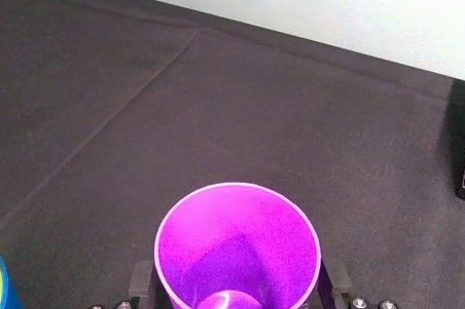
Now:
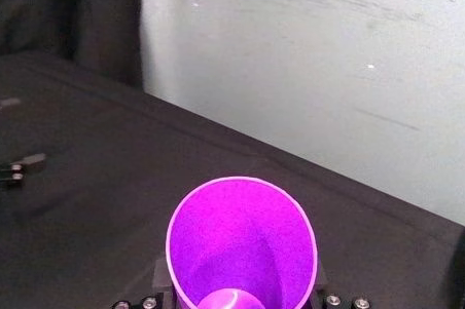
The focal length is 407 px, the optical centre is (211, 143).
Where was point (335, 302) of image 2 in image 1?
on the gripper
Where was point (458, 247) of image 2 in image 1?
[450, 100]
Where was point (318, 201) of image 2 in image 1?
[278, 68]
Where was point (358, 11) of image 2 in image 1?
out of view
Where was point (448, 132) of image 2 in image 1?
out of view
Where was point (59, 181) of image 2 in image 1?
out of view
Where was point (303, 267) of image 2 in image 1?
on the gripper
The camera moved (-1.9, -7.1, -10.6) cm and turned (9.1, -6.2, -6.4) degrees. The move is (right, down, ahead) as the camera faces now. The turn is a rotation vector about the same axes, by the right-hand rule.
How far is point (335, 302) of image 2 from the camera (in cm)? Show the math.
Match in image 1: it moves with the camera, so can't triangulate
Estimated depth ≈ 15.4 cm
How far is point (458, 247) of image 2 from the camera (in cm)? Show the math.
Match in image 1: (450, 100)
Lens distortion: small
Corrected for the turn = (450, 100) rotated by (-9.1, 6.2, 6.4) degrees = (514, 196)
Shift in x = 514 - 458 = 56 px
Pixels from centre = 514 - 211 = 303 px
Depth = (focal length × move right - pixels from centre × move ahead) / shift = (407 × (-1.9) - 303 × (-10.6)) / 56 = (-773.3 - (-3211.8)) / 56 = 2438.5 / 56 = 43.5 cm
